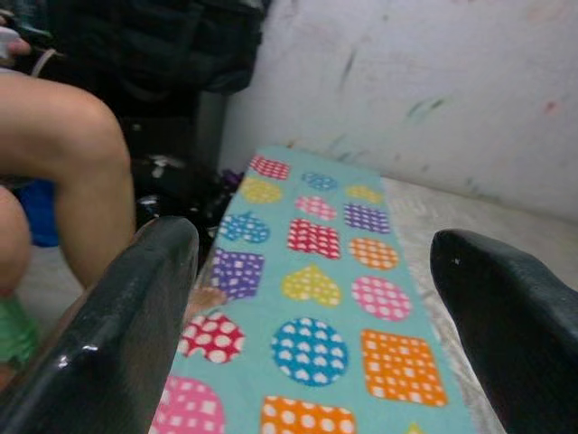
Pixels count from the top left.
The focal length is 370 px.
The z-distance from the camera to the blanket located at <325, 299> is 72.6 centimetres.
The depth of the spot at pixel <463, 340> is 8.7 centimetres.
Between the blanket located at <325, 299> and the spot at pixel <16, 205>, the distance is 52.0 centimetres.
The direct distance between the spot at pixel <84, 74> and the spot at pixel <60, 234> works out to 56.7 centimetres.
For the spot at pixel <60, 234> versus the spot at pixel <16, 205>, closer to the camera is the spot at pixel <16, 205>.
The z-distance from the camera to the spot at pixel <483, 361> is 7.8 centimetres.
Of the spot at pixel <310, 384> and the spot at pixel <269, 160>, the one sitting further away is the spot at pixel <269, 160>.
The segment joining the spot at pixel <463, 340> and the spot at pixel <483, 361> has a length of 1.0 centimetres.
